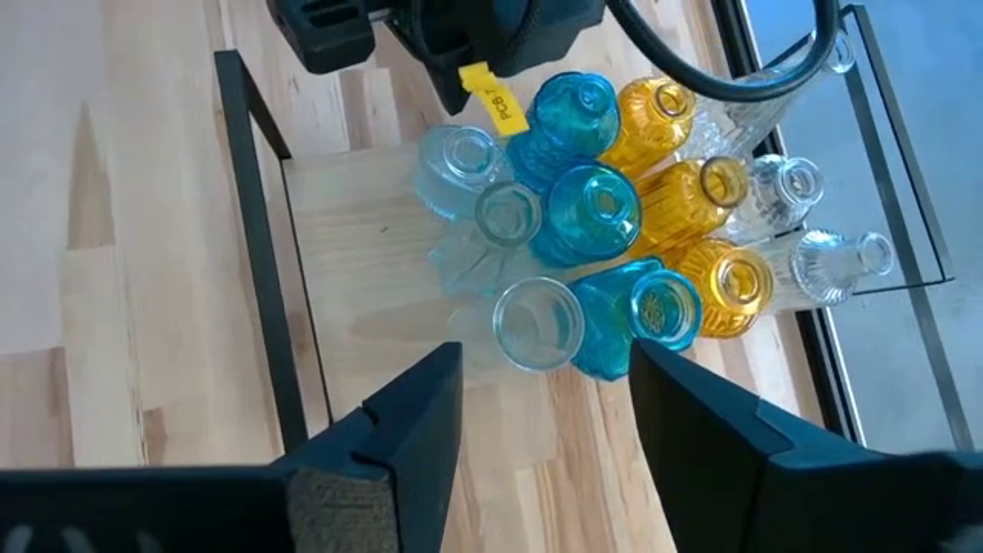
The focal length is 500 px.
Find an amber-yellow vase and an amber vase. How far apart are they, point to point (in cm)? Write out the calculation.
Amber-yellow vase: at (725, 269), depth ≈ 33.0 cm
Amber vase: at (691, 194), depth ≈ 33.1 cm
Gap across the image ≈ 5.5 cm
Depth gap = 33.1 − 33.0 = 0.1 cm
Straight-line distance = √(gap across the image² + depth gap²) = √(5.5² + 0.1²) = 5.5 cm
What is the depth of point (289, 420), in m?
0.220
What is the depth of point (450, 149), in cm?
32.0
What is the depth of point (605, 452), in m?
0.439
